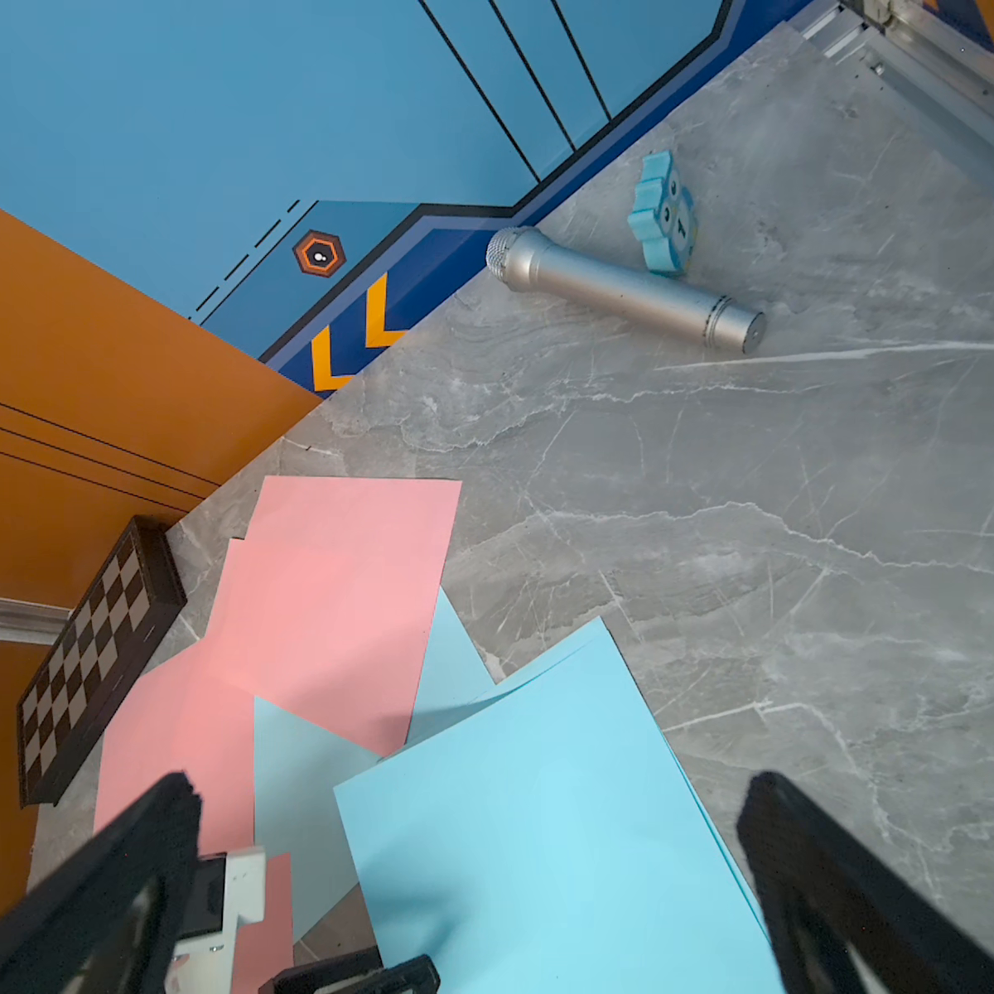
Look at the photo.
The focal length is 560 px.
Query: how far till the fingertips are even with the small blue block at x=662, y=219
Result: ~334 millimetres.
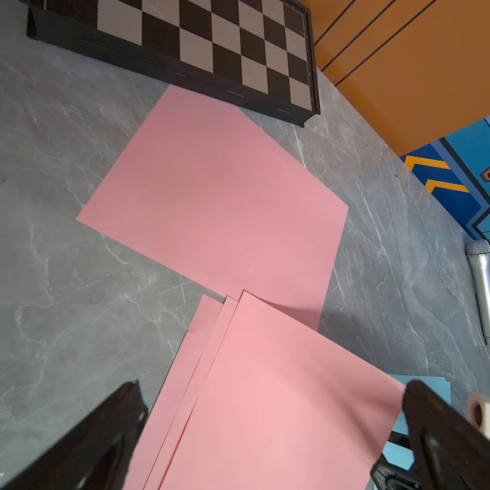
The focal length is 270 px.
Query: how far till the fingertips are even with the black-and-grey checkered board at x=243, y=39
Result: ~332 millimetres.
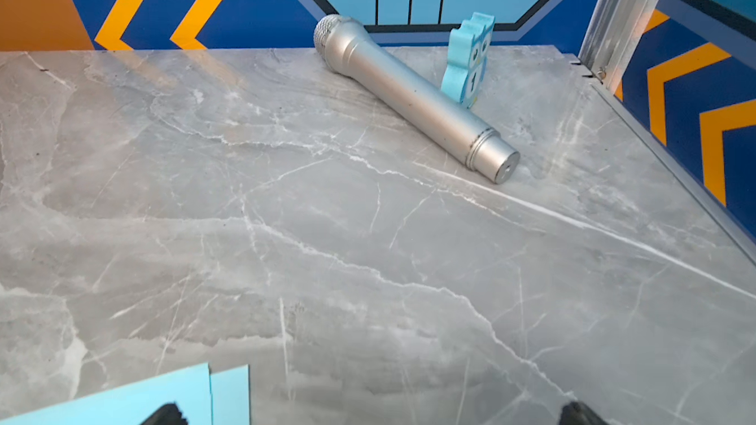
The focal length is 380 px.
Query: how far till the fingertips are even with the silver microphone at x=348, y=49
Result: ~306 millimetres.
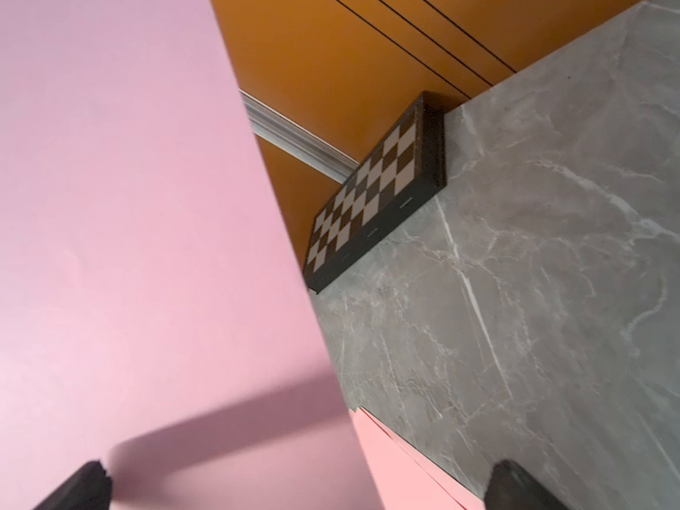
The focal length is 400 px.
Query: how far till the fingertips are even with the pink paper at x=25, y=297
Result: ~13 millimetres.
